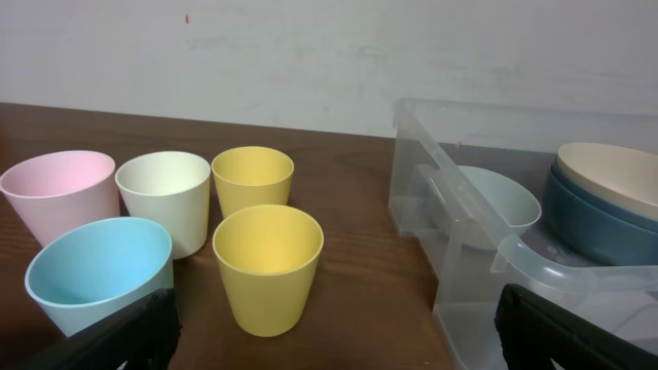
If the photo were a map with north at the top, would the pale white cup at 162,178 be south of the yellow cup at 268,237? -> no
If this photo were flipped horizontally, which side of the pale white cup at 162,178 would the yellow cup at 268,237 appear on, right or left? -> left
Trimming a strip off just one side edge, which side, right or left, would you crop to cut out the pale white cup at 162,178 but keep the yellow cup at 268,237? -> left
